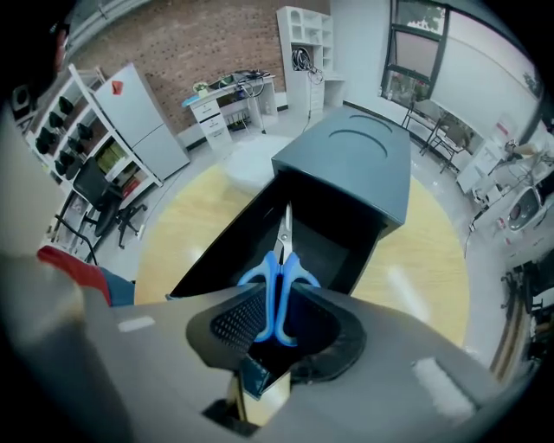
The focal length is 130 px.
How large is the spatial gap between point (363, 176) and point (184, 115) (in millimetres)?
2470

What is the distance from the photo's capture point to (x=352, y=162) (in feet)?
0.42

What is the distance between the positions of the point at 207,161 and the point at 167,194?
2.201ft

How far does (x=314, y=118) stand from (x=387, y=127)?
7.113ft

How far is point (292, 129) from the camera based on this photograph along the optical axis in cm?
161.7

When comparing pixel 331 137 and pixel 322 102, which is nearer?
pixel 331 137

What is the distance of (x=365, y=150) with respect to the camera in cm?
13.6

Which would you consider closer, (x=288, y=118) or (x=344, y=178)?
(x=344, y=178)

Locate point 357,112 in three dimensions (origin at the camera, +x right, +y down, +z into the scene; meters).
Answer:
(0.158, -0.215, 0.196)

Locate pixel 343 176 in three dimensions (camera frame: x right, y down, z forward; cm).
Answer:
(6.3, -4.2, 11.8)

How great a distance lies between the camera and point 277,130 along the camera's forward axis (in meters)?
1.65

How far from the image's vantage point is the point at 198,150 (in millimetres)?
1719

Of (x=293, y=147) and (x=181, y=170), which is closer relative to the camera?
(x=293, y=147)

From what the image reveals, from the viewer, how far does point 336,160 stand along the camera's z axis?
0.13 metres

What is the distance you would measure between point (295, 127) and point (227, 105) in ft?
3.66

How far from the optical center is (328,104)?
2038 mm

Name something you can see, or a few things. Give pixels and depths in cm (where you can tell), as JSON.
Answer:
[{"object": "box", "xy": [351, 159], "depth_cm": 13.0}, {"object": "scissors", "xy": [280, 265]}]

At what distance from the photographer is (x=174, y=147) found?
4.095ft
